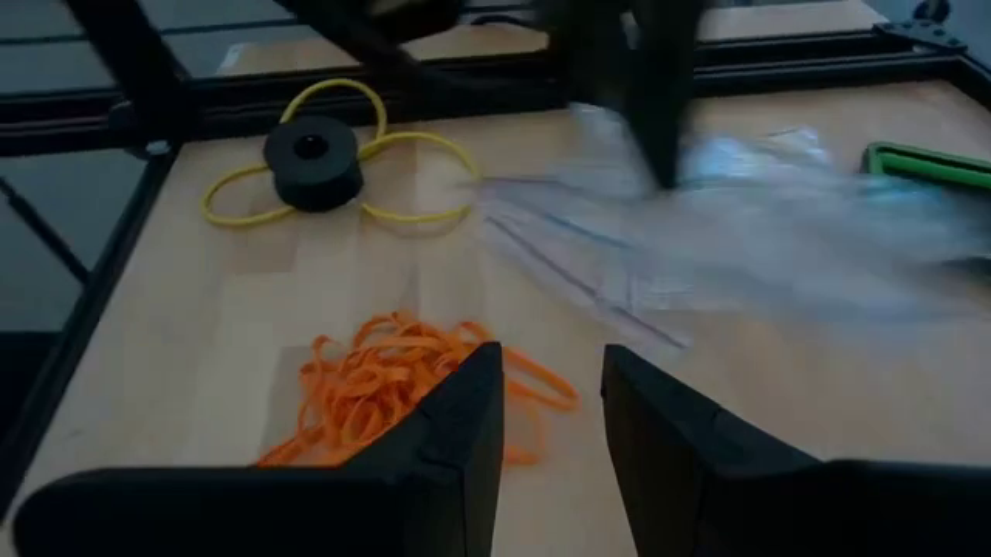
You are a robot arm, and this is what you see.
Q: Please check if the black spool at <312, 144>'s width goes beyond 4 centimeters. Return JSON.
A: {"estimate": true}
